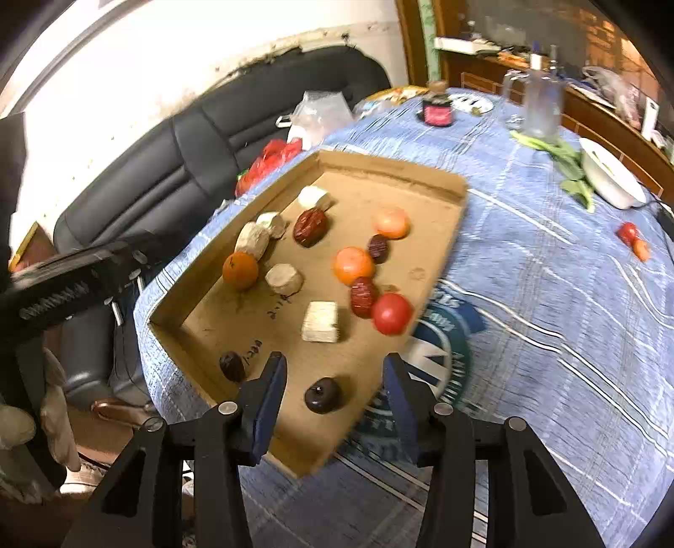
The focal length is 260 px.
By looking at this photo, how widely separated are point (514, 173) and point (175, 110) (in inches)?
46.26

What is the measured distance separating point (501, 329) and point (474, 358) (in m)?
0.035

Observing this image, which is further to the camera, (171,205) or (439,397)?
(171,205)

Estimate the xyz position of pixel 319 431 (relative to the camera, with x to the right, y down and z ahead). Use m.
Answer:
(-0.010, 0.101, 0.166)

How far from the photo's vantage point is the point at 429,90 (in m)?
0.322

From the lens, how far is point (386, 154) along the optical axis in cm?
33.0

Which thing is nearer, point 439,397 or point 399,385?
point 399,385

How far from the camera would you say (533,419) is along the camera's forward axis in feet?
0.437

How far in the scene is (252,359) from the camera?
0.204 meters

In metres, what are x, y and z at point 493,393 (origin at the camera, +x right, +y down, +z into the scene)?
(0.119, 0.077, 0.155)

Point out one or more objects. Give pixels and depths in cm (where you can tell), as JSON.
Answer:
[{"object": "shallow cardboard tray", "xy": [447, 198], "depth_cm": 25.8}, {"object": "dark bottle", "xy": [438, 108], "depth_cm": 33.9}, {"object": "black sofa", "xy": [169, 139], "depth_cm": 74.5}, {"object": "glass jar", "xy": [541, 106]}, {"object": "white bowl", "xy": [613, 179]}, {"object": "red tomato", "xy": [392, 314], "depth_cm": 18.0}]

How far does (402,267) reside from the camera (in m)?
0.227

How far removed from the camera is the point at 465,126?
358mm

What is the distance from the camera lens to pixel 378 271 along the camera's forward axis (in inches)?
9.00

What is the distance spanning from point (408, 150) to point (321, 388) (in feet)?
1.076

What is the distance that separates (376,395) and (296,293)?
4.42 inches

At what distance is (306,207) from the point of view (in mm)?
278

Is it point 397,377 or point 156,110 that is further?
point 156,110
